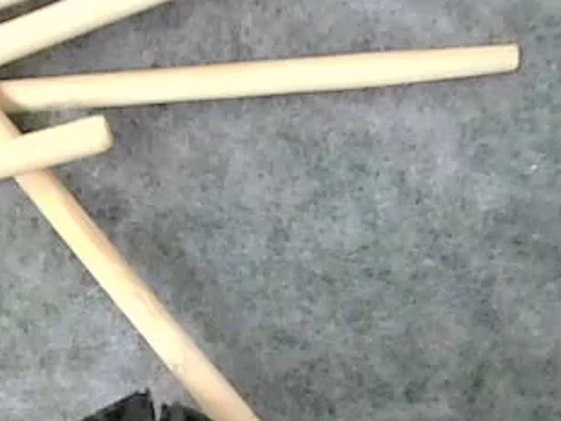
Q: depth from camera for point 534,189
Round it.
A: 0.14 m
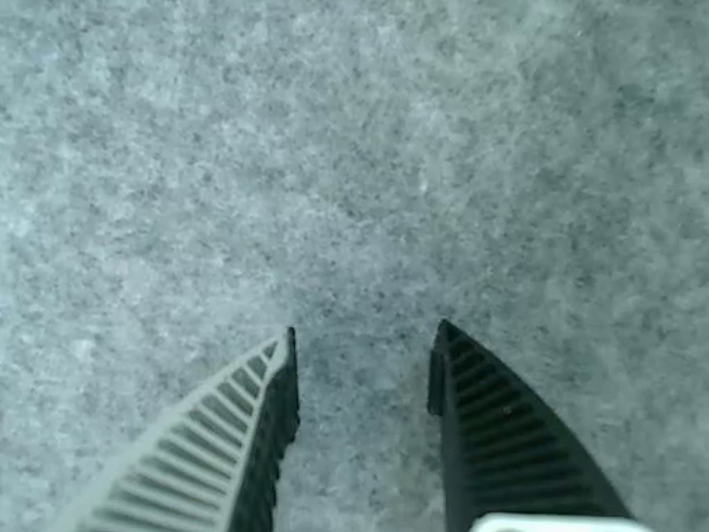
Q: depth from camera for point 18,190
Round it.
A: 0.12 m
